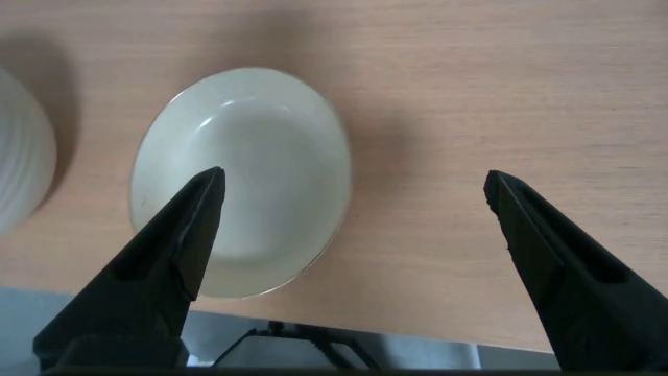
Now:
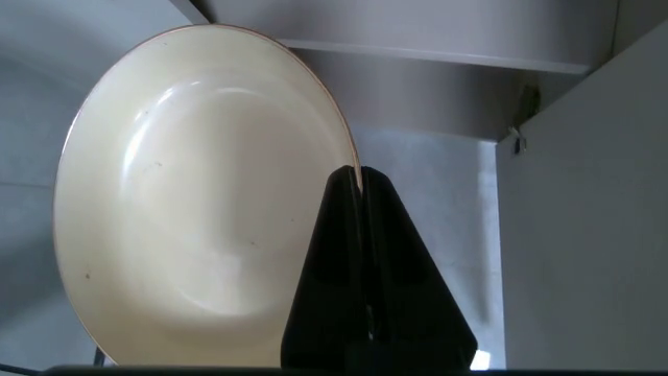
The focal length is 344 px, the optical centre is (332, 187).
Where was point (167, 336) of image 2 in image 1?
out of view
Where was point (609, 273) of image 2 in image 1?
out of view
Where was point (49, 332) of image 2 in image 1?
out of view
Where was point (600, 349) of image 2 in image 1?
out of view
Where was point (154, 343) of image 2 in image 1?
out of view
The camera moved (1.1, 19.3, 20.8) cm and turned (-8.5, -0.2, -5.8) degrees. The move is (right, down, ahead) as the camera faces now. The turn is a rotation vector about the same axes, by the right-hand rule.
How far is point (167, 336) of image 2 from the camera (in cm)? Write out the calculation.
In image 1: out of view, so can't triangulate
Depth ≈ 15.4 cm
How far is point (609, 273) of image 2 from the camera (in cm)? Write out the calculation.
In image 1: out of view, so can't triangulate
Depth ≈ 27.6 cm
